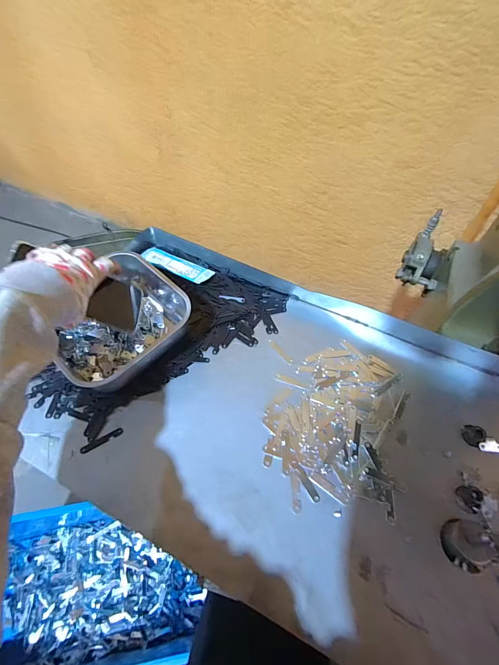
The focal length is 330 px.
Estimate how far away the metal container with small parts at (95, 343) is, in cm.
45.9
